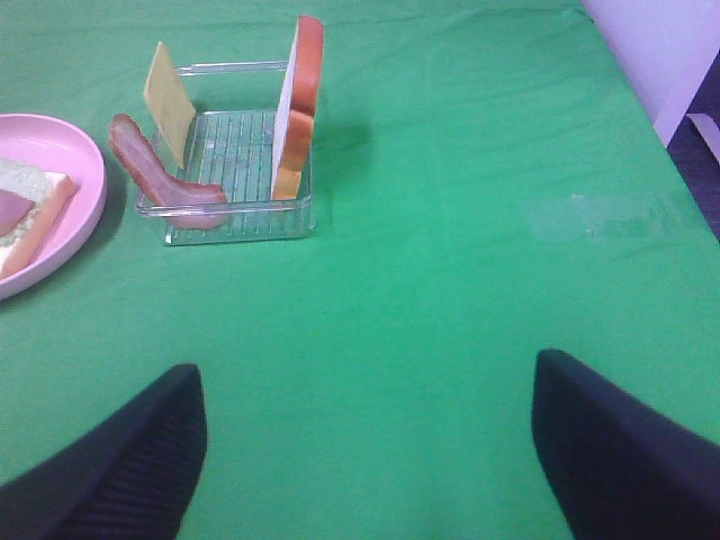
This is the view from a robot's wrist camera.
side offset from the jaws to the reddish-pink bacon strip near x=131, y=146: 0.164 m left
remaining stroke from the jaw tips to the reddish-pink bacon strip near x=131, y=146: 0.323 m
